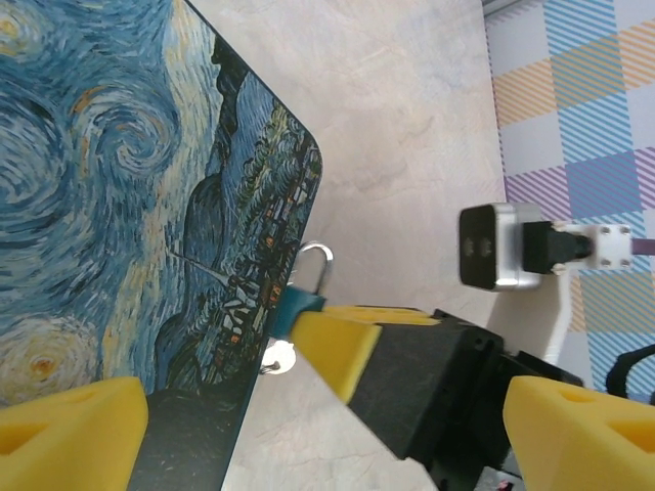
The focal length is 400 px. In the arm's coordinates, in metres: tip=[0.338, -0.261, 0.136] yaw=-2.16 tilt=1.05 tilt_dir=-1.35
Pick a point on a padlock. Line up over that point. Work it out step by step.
Padlock: at (297, 301)
Where the gripper would land: (213, 385)
Error right in the picture ≈ 0.056 m
Error up in the picture ≈ 0.030 m
Picture right, in the arm's axes = (cos(yaw), sin(yaw)) = (cos(-2.16), sin(-2.16)) = (-0.556, -0.831)
Picture up, in the arm's axes = (-sin(yaw), cos(yaw)) = (0.831, -0.556)
Move = error right × picture right + error up × picture up = 0.056 × (-0.556, -0.831) + 0.030 × (0.831, -0.556) = (-0.006, -0.063) m
Target = tip + move = (0.338, -0.261) + (-0.006, -0.063) = (0.332, -0.324) m
Length of the move = √((-0.006)² + (-0.063)²) = 0.063 m
Lined up already (within 0.02 m)? 0.063 ≥ 0.02, so no
